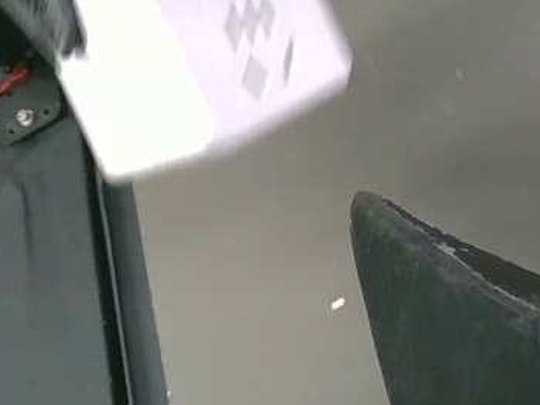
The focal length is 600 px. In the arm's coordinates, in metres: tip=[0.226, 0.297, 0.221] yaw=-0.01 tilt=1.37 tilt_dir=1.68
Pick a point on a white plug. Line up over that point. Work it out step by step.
White plug: pixel (197, 63)
Going straight down, the gripper lands at: (380, 319)
Gap right in the picture: about 0.015 m (measured in the arm's xy plane; from this camera angle, the point appears left of the landing spot)
Gap up in the picture: about 0.029 m
Picture right, in the arm's axes = (cos(yaw), sin(yaw)) = (cos(-0.01), sin(-0.01)) = (1.000, -0.010)
Picture up, in the arm's axes = (-sin(yaw), cos(yaw)) = (0.010, 1.000)
Move = gap right * picture right + gap up * picture up = 0.015 * (1.000, -0.010) + 0.029 * (0.010, 1.000) = (0.015, 0.029) m
New position = tip + move = (0.226, 0.297) + (0.015, 0.029) = (0.241, 0.326) m
Length of the move = sqrt(0.015^2 + 0.029^2) = 0.033 m
Lined up to begin with (within 0.02 m)? 0.033 >= 0.02, so no
